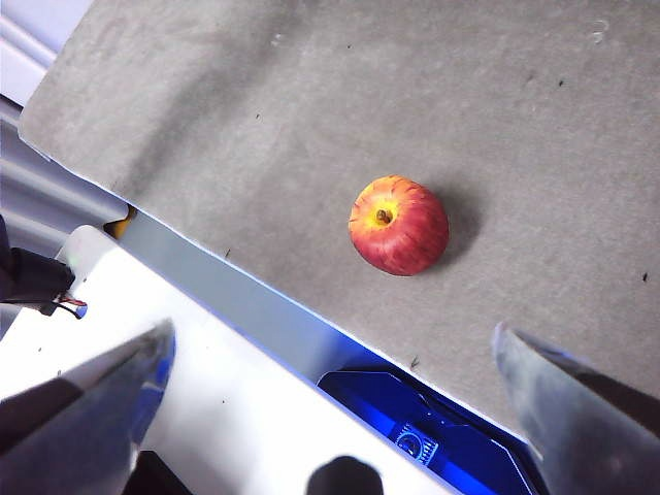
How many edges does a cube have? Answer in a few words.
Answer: Twelve edges.
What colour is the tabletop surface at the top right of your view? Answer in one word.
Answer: Grey
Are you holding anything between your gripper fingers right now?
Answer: No, nothing is held.
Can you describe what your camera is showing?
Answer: A red and yellow apple sits on a grey surface, with the gripper's fingers at the lower edges and a white surface and a dark blue object below.
200 mm: is the apple at pixel (398,225) farther than that from the camera?
Answer: Yep.
